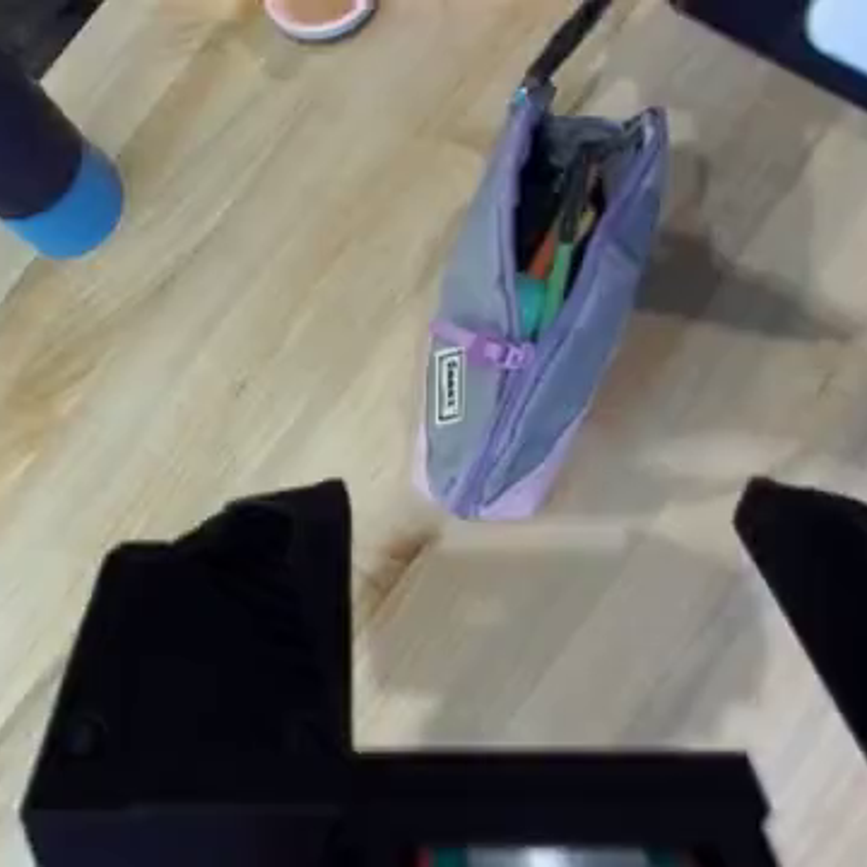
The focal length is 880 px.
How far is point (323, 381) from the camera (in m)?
0.520
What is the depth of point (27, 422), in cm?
55.3
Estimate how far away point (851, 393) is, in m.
0.461
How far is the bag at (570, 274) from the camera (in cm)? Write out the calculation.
Actual span ≈ 9.1 cm
Edges: (461, 230), (632, 300)
Span in the image = √((632 − 461)² + (300 − 230)²) = 185 px
Depth = focal length × actual span / span in the image = 880 × 9.1 / 185 = 43.3 cm
